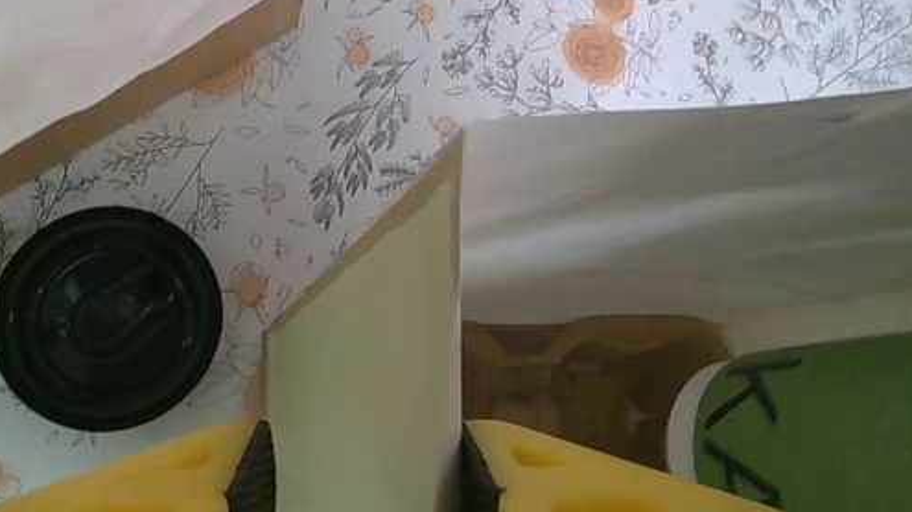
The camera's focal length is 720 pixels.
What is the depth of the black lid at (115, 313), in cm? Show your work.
Physical size ≈ 9.0 cm
Edges: (0, 372), (209, 267)
Size in pixels = √((209 - 0)² + (372 - 267)²) = 234 px
Depth = focal length · physical size / size in pixels = 720 · 9.0 / 234 = 27.7 cm
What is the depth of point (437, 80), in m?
0.391
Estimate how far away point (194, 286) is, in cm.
30.3
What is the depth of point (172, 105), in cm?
35.5
